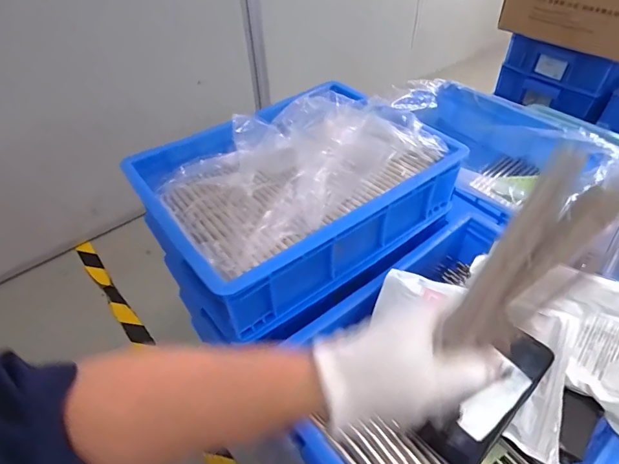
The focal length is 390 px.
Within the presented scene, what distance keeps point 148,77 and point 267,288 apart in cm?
58.6

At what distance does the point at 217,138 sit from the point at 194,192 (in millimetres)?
183

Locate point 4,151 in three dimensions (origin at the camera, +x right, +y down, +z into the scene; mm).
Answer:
(-529, -140, 678)

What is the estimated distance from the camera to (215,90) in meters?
1.12

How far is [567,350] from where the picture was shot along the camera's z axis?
41.5 cm

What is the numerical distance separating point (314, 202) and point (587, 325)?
0.33 m

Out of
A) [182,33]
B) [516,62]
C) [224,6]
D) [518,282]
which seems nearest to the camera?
[518,282]

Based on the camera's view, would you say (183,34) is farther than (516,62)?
No

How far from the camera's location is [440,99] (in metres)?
0.91

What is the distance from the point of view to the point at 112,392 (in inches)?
9.81

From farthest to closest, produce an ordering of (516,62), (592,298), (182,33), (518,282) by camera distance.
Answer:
(516,62) → (182,33) → (592,298) → (518,282)

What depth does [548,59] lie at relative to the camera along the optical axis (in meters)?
1.13

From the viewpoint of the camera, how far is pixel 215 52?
104.7 centimetres

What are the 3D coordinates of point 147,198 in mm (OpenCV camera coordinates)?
(-223, -47, 536)

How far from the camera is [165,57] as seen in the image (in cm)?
83.3

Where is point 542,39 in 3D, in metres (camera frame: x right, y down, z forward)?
(0.653, -0.540, 1.095)

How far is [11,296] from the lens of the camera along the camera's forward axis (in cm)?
113.3

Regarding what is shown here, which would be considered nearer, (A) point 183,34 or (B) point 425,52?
(A) point 183,34

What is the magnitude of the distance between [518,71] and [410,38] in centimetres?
50.1

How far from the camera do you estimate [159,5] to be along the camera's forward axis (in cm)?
75.5

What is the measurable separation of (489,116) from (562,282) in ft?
1.85

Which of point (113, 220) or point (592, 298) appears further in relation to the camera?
point (113, 220)

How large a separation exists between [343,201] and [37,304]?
1174mm
